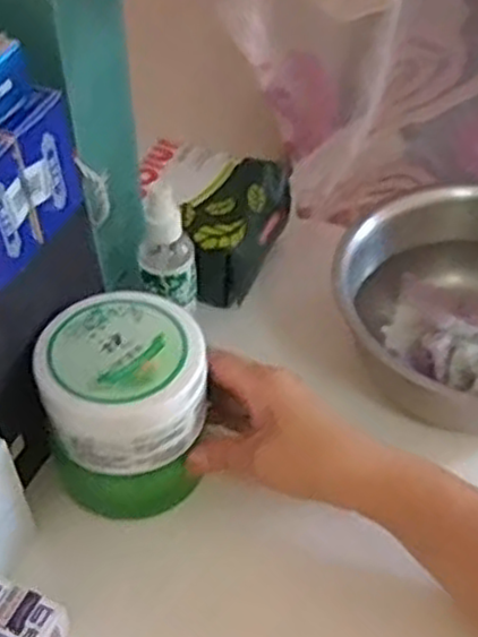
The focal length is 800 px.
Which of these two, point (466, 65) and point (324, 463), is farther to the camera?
point (466, 65)

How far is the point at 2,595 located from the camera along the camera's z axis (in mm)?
422

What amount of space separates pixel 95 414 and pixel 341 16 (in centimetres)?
23.2

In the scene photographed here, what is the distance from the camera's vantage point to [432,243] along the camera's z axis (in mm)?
622

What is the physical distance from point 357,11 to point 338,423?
0.21 metres

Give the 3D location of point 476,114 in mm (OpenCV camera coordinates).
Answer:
(148, -123, 555)

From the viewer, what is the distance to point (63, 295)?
18.83 inches

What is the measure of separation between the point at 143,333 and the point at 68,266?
0.07 m

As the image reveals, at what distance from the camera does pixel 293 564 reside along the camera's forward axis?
486mm

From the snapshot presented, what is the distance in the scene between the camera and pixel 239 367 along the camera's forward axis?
468 millimetres

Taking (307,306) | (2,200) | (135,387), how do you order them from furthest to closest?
1. (307,306)
2. (135,387)
3. (2,200)

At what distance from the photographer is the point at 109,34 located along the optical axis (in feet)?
1.55

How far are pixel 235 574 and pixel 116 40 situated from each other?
319 millimetres

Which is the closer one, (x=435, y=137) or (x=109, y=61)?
(x=109, y=61)

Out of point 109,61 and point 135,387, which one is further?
point 109,61

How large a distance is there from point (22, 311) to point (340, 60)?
0.22 meters

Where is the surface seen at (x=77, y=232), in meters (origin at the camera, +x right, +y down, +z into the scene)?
(-0.097, -0.049, 0.487)

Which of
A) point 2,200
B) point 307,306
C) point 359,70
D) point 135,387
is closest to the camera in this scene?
point 2,200

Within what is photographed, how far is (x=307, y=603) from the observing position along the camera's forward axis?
1.557 ft

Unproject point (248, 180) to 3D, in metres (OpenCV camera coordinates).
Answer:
(0.005, -0.098, 0.623)

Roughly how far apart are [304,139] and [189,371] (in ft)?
0.53

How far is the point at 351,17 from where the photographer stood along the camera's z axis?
1.422 feet

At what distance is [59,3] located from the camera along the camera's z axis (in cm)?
42.1
